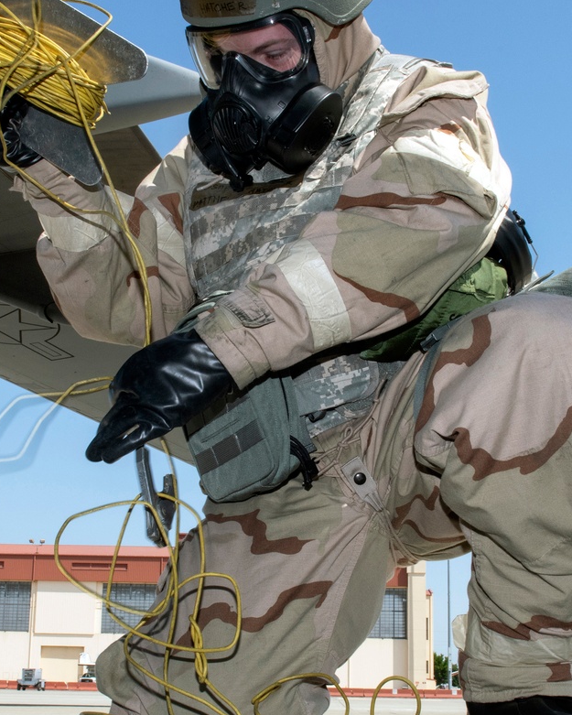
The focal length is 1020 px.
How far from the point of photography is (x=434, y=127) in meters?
1.94

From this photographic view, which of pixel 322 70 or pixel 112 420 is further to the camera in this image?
pixel 322 70

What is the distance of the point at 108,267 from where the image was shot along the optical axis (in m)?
2.22

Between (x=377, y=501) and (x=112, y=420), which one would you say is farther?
(x=377, y=501)

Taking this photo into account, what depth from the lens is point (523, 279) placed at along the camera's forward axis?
2.15m

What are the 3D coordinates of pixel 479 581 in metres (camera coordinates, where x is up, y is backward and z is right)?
(-0.38, -1.69, 0.32)

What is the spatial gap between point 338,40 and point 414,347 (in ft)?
2.37

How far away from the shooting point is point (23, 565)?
2998cm

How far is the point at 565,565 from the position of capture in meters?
1.62

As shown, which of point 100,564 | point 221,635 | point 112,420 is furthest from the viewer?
point 100,564

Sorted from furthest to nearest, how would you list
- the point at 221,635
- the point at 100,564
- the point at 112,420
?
1. the point at 100,564
2. the point at 221,635
3. the point at 112,420

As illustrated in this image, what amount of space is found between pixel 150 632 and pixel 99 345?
3.23 m

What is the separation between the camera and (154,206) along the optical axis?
242 centimetres

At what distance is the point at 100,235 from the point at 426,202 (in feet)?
2.50

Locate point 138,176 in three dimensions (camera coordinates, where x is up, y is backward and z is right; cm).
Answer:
(73, -416, -60)

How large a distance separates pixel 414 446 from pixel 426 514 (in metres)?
0.27

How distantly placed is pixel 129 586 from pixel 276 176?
89.7 feet

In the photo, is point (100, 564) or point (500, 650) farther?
point (100, 564)

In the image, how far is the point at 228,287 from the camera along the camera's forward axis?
2147 millimetres

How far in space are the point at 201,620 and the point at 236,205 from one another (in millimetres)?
881

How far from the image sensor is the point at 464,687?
1.69m

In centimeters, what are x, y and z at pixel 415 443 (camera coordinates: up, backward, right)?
(-15, -177, 23)

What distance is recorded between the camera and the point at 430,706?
455 inches
